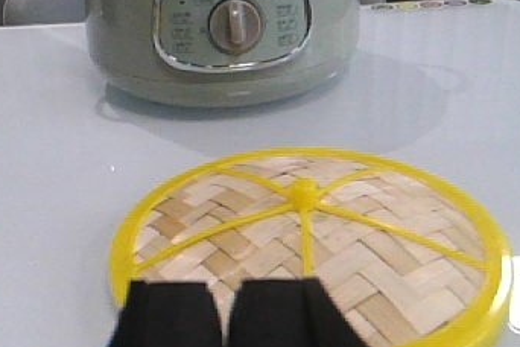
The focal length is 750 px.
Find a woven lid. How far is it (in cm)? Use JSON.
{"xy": [406, 253], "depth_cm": 38.3}
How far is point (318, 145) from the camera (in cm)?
56.3
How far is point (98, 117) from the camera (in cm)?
62.7
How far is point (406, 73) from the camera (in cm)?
68.5
